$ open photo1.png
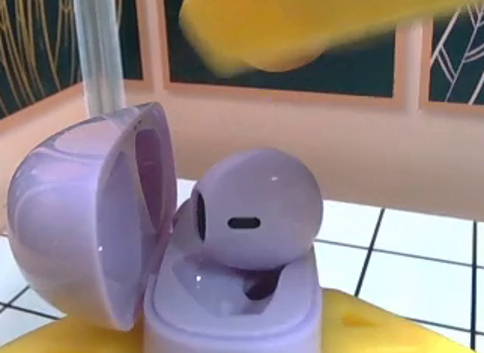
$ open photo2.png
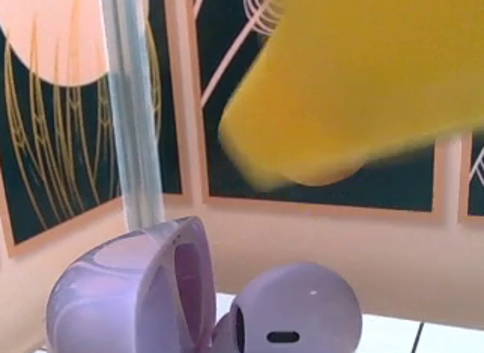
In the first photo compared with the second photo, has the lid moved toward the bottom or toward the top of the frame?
Toward the top.
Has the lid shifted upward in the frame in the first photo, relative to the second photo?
Yes.
